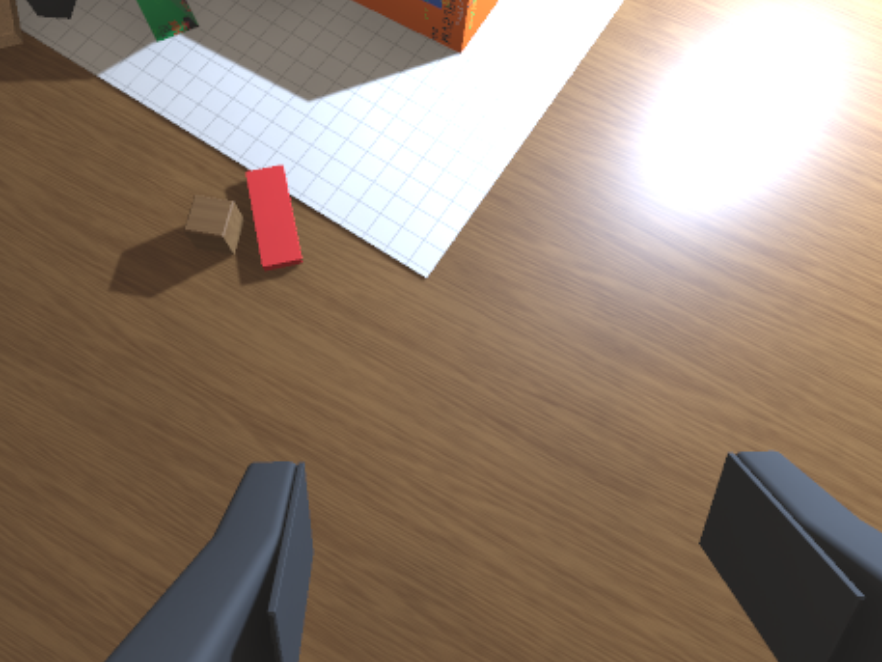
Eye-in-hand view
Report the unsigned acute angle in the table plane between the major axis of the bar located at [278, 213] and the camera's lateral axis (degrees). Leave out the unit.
76
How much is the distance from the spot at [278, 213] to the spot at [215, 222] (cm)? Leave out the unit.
3.8
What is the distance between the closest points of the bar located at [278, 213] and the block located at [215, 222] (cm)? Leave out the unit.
0.7
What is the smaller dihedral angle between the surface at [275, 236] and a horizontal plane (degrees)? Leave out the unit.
0
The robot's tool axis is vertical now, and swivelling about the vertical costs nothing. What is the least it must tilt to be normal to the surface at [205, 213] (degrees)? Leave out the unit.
0
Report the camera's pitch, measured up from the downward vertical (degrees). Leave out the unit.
19
